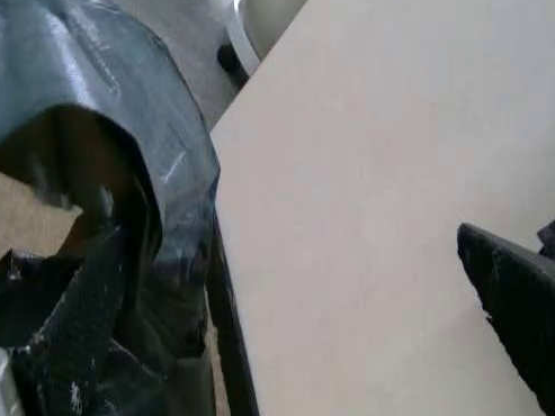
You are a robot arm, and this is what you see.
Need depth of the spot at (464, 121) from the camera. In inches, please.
about 15.3 in
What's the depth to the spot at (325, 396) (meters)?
about 0.436 m
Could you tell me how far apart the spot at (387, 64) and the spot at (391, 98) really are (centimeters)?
about 3.5 cm
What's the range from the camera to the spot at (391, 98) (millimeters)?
about 448 mm
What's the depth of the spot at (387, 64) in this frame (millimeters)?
about 459 mm
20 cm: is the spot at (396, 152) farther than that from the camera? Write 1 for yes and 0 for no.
1
